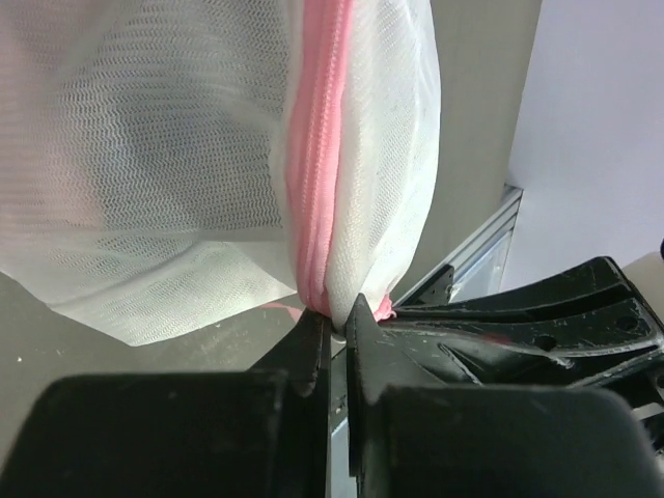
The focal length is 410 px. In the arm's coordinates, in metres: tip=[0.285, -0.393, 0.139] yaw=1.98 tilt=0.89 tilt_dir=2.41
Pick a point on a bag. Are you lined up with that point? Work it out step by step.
Bag: at (211, 158)
Where the gripper would land if lowered vertically: (174, 209)
Gap right in the image: about -0.026 m, after correcting for the viewing angle (in raw pixels, the point is right of the landing spot)
Gap up in the image: about 0.055 m
Image right, in the arm's axes = (cos(yaw), sin(yaw)) = (cos(1.98), sin(1.98)) = (-0.398, 0.917)
Image up, in the arm's axes = (-sin(yaw), cos(yaw)) = (-0.917, -0.398)
Move = gap right * image right + gap up * image up = -0.026 * (-0.398, 0.917) + 0.055 * (-0.917, -0.398) = (-0.040, -0.046) m
New position = tip + move = (0.285, -0.393) + (-0.040, -0.046) = (0.245, -0.439) m
Distance to move = sqrt((-0.040)^2 + (-0.046)^2) = 0.061 m
Lined up (within 0.02 m)? 0.061 >= 0.02, so no
